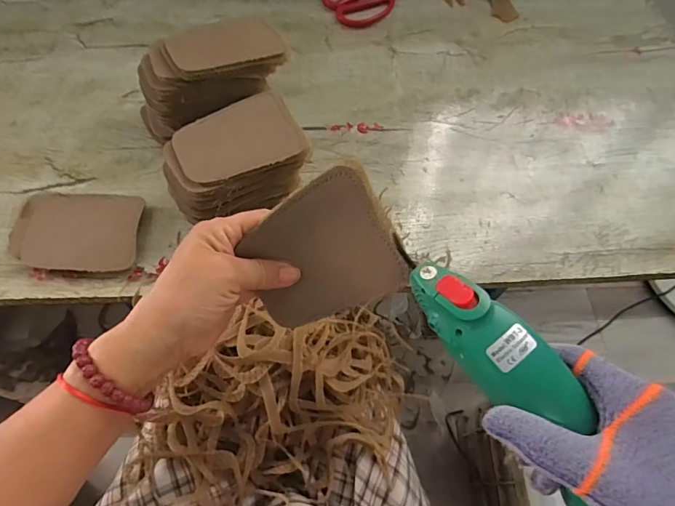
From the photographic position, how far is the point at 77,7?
0.660 metres

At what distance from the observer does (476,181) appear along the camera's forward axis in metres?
0.549

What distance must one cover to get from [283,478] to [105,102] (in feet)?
1.645

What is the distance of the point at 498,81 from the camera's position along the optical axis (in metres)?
0.629

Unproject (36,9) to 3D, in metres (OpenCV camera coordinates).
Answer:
(-0.443, -0.359, 0.657)

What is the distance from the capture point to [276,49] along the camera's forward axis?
0.491 metres

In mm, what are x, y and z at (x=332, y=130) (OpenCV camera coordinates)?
(-7, -154, 575)

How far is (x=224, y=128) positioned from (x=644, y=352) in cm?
104.0

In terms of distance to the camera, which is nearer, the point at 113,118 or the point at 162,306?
the point at 162,306

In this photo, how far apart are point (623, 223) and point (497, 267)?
0.538ft

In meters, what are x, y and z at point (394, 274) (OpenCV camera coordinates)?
(0.036, 0.014, 0.293)

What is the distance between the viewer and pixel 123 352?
0.267m

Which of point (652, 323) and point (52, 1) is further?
point (652, 323)

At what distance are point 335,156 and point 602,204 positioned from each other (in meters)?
0.314

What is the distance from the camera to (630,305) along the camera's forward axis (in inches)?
42.23

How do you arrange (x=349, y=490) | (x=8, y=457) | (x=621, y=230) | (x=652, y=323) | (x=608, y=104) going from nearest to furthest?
(x=8, y=457) → (x=349, y=490) → (x=621, y=230) → (x=608, y=104) → (x=652, y=323)

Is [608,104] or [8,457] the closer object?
[8,457]

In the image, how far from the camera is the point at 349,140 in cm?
56.8

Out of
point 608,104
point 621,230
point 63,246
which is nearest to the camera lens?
point 63,246

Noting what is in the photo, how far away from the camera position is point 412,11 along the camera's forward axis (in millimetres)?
694

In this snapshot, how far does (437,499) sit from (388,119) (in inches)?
27.45

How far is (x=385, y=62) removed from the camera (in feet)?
2.093

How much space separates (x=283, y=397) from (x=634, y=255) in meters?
0.408
